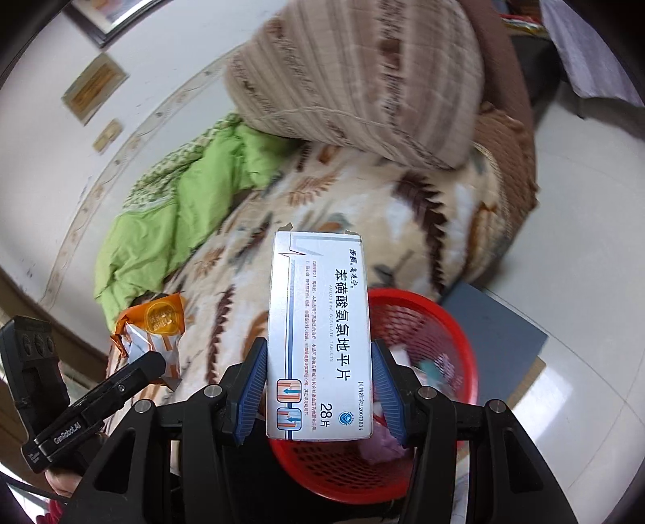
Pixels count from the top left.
How far back from the lens is the grey board @ (496, 326)?
[1] 62 centimeters
[2] 30 centimeters
Answer: [2] 30 centimeters
Depth reading at the spot at pixel (420, 304)?
[1] 22 centimeters
[2] 68 centimeters
[3] 38 centimeters
Answer: [1] 22 centimeters
Compare the depth of the spot at pixel (264, 156) and the spot at pixel (344, 71). Which is farther?
[1] the spot at pixel (344, 71)
[2] the spot at pixel (264, 156)
Answer: [2] the spot at pixel (264, 156)
